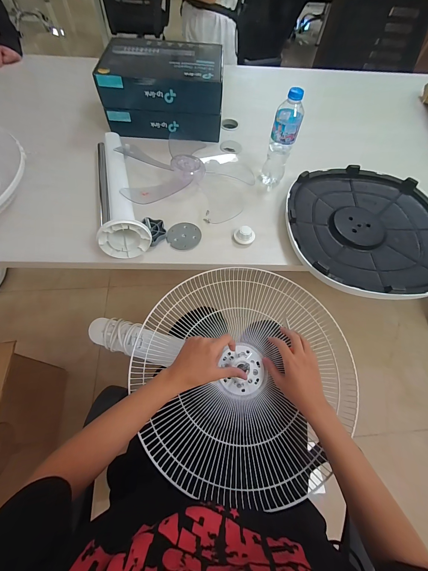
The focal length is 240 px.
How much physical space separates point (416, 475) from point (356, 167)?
4.152 feet

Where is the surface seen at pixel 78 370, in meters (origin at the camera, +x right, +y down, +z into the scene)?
(-0.676, 0.425, 1.206)

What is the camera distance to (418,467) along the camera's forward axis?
3.393 feet

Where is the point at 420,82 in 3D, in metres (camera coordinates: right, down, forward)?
(0.814, -0.799, 0.954)

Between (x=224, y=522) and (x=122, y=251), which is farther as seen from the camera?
(x=122, y=251)

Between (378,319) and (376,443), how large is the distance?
23.08 inches

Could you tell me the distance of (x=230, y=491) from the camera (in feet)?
1.373

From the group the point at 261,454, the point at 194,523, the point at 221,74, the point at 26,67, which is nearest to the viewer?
the point at 194,523

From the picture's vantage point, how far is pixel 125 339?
2.079ft

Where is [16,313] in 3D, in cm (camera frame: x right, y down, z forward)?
(-107.3, 15.0, 131.3)

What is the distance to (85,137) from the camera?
815 mm

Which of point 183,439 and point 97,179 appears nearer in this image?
point 183,439

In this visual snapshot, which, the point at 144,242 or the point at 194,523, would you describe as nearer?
the point at 194,523

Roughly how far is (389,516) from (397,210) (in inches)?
25.73

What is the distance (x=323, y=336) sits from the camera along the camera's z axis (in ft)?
1.773

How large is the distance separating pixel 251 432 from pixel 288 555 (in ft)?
0.658

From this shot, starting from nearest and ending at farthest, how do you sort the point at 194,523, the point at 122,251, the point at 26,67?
the point at 194,523
the point at 122,251
the point at 26,67

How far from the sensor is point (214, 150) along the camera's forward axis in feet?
2.502

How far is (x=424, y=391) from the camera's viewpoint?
47.08 inches

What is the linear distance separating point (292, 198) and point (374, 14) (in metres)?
2.108

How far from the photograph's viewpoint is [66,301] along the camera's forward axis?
4.492 ft

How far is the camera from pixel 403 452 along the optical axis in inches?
41.91

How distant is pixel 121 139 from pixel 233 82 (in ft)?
2.153
